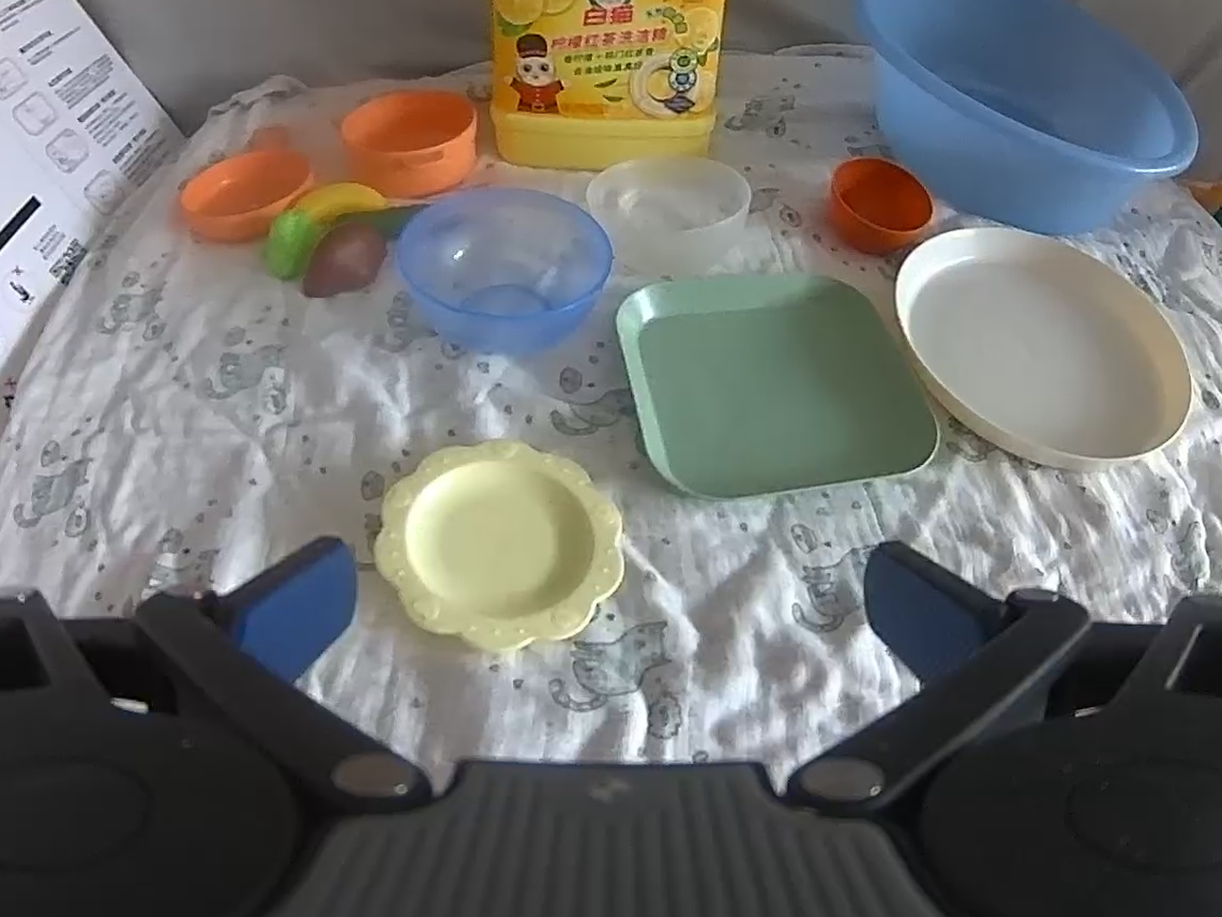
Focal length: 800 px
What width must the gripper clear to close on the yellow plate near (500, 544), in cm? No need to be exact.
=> 10 cm
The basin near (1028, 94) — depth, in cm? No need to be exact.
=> 60 cm
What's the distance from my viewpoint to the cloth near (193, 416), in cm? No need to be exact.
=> 37 cm
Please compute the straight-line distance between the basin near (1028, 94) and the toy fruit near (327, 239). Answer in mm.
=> 575 mm
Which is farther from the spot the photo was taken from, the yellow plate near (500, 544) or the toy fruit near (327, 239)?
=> The toy fruit
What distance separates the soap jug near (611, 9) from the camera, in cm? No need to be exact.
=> 45 cm
